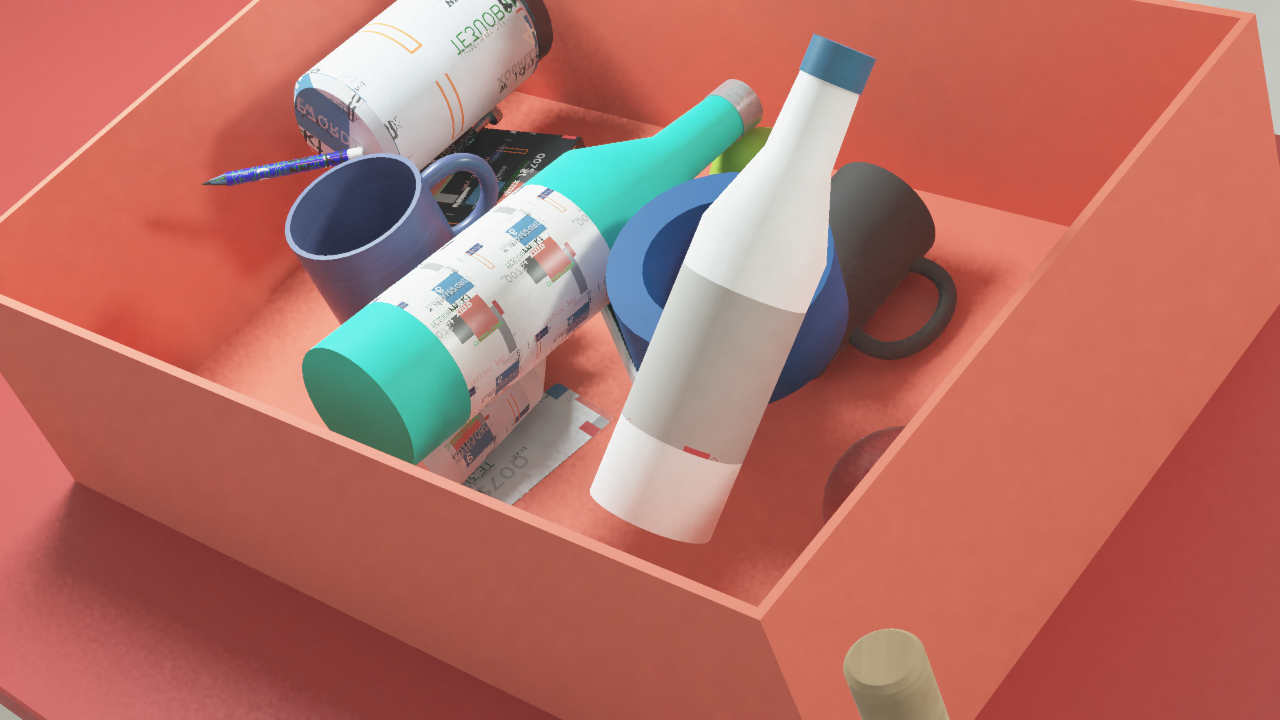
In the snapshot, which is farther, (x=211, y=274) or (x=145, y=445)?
(x=211, y=274)

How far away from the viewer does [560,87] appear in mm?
1462

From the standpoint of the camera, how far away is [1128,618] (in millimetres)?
1021

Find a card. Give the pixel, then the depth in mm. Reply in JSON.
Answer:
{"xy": [538, 445], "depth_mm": 1230}

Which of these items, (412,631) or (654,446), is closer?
(654,446)

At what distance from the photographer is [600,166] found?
1.137m

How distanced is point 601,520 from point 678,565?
6.1cm

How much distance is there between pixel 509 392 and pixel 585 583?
0.282 metres

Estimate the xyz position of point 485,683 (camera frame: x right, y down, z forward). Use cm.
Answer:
(-7.8, 16.3, 111.7)

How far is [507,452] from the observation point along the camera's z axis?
4.047 feet

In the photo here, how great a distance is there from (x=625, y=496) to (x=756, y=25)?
39.0 cm

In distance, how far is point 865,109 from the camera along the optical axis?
49.98 inches

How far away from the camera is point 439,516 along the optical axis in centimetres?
99.9

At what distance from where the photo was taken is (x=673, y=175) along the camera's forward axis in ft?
3.828

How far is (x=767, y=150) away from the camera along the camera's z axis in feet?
3.224

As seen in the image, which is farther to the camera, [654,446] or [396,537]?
[396,537]

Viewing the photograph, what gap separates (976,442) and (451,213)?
0.490m

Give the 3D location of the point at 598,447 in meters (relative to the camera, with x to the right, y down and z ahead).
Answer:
(-0.023, 0.048, 1.214)
